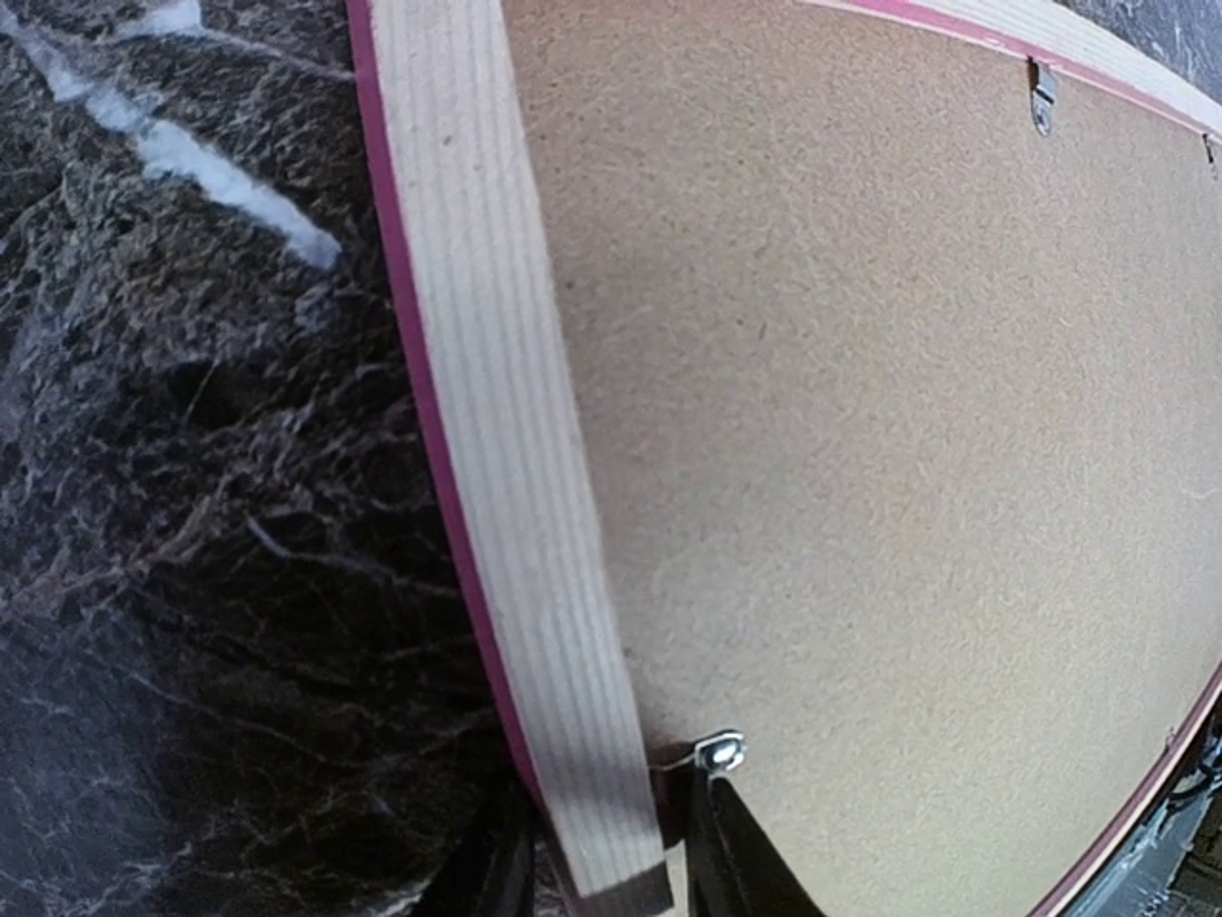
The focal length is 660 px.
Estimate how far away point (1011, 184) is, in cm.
10.8
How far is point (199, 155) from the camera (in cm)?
6.4
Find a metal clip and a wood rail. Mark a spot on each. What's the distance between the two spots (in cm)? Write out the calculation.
Metal clip: at (718, 751), depth ≈ 10.0 cm
Wood rail: at (506, 478), depth ≈ 7.6 cm
Gap in the image plane ≈ 5.5 cm
Depth gap = 10.0 - 7.6 = 2.4 cm
Distance = √(gap in the image plane² + depth gap²) = √(5.5² + 2.4²) = 6.0 cm
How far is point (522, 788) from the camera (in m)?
0.086
